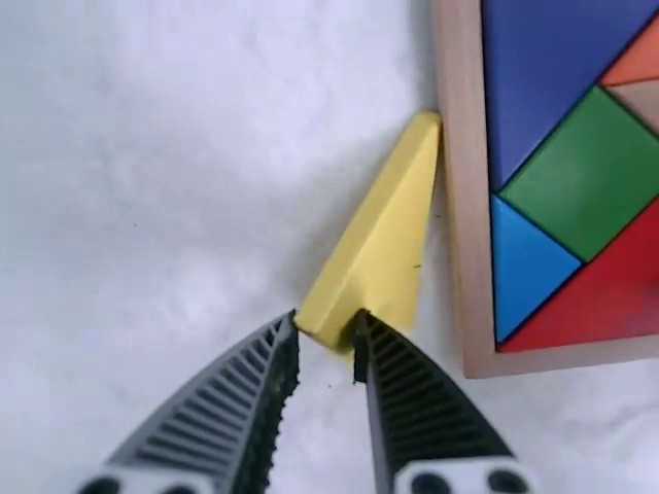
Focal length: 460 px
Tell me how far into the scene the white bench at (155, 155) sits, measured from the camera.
approx. 5.5 inches
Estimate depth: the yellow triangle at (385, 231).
approx. 5.2 inches
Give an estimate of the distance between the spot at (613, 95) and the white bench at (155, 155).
approx. 5.0 inches
